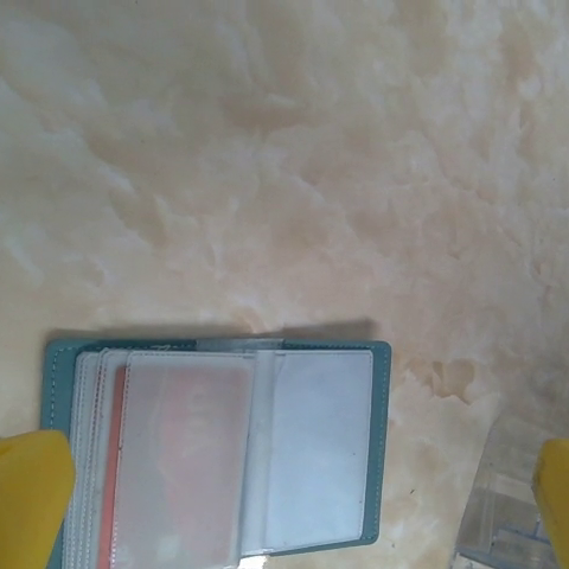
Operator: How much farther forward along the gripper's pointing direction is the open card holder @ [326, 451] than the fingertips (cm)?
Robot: 10.0 cm
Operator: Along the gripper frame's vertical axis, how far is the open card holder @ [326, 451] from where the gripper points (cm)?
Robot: down 9.9 cm
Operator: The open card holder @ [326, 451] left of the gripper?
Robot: no
